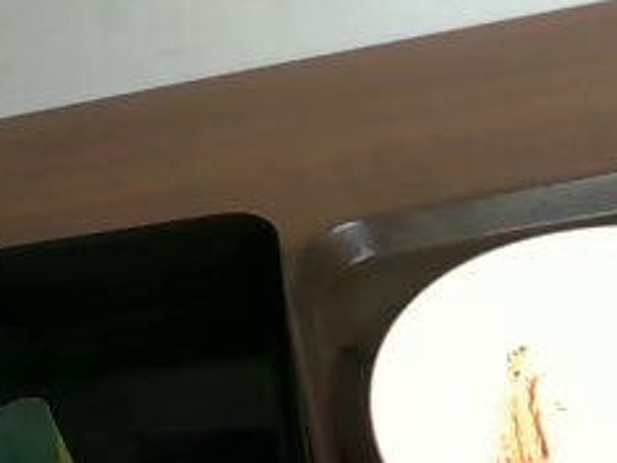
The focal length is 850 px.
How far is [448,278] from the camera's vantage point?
1.136 feet

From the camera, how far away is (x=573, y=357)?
33.6cm

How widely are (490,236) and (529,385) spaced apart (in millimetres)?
97

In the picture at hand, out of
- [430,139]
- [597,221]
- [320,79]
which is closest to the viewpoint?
[597,221]

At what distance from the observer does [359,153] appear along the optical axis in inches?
19.45

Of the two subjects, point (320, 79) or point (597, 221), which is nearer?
point (597, 221)

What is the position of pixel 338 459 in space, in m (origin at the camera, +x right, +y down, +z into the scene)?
(0.009, 0.080, 0.309)

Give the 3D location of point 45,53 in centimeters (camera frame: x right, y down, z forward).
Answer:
(-19.0, -12.9, 59.1)

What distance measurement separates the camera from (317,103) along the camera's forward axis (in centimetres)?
55.4

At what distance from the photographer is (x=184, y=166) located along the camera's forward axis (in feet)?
1.66

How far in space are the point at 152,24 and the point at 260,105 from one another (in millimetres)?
104

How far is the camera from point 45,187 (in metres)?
0.51

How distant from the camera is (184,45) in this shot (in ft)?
1.98

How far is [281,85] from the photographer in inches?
23.06

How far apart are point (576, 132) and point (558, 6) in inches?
6.95

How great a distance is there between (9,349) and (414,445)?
0.20 meters

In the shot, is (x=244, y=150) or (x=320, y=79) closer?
(x=244, y=150)

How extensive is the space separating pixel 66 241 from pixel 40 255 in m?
0.01

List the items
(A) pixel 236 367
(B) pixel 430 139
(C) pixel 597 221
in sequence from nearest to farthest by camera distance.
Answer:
(A) pixel 236 367, (C) pixel 597 221, (B) pixel 430 139

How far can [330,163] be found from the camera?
48.7 cm

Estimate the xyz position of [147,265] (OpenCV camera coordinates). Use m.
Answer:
(-0.072, 0.015, 0.374)

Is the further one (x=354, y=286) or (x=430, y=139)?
(x=430, y=139)

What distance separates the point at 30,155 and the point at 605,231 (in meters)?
0.36
